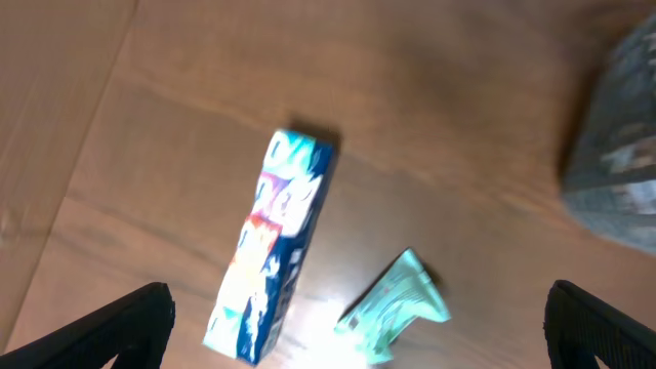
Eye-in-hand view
1. If the green packet at pixel (402,298) and the blue tissue pack got mixed up and traded places, where would the green packet at pixel (402,298) sit relative to the blue tissue pack afterward, left or right?
left
2. A cursor meant for the blue tissue pack was placed on the green packet at pixel (402,298) by mistake. Which direction, as seen in this photo, corrects it: left or right?
left
